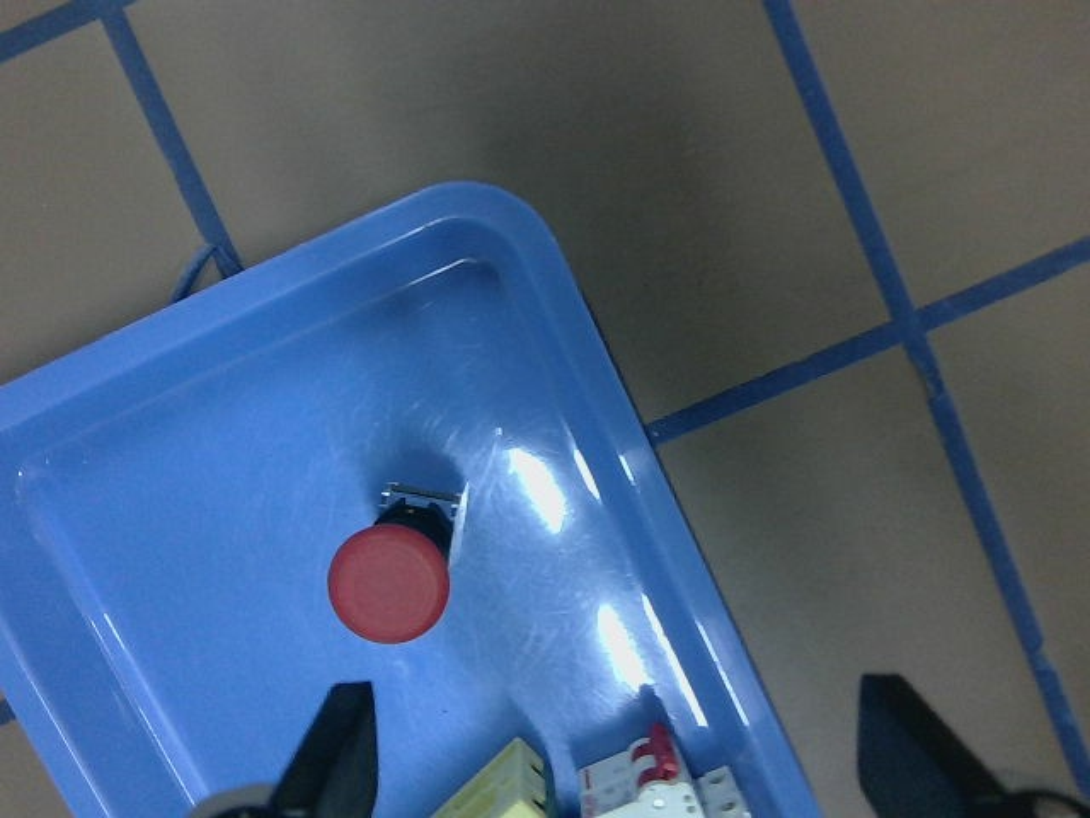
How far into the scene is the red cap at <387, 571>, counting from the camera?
235mm.

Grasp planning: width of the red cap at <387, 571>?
36mm.

